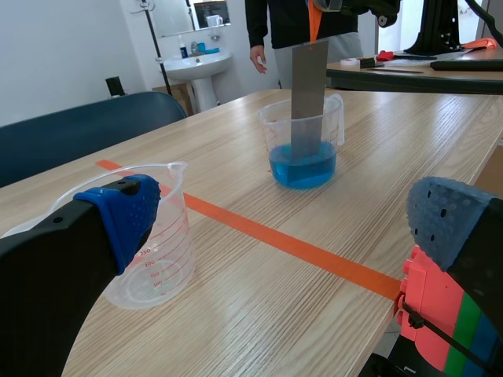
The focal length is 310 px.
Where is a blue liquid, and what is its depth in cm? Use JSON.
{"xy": [310, 172], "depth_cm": 34.3}
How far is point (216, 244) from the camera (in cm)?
29.0
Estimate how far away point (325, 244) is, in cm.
26.8
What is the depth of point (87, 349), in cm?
20.8
